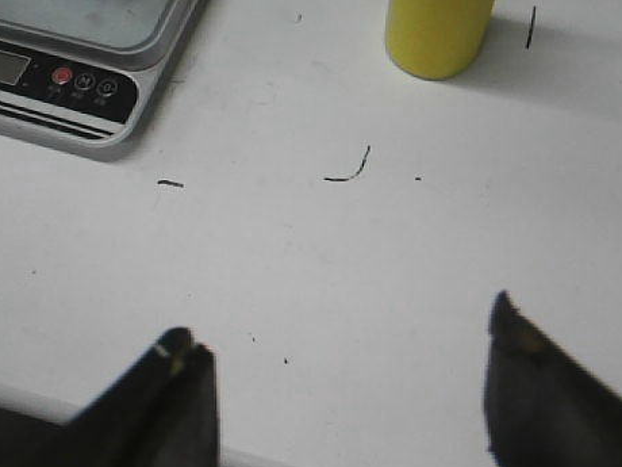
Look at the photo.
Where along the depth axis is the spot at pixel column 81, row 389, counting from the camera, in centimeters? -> 35.1 centimeters
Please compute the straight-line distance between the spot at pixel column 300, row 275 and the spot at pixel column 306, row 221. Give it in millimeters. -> 33 millimeters
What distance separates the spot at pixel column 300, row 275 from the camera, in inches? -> 14.7 inches
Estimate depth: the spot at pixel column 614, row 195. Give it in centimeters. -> 39.2 centimeters
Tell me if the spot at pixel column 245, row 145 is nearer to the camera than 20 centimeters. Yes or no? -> no
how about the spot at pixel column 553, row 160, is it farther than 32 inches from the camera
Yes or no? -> no
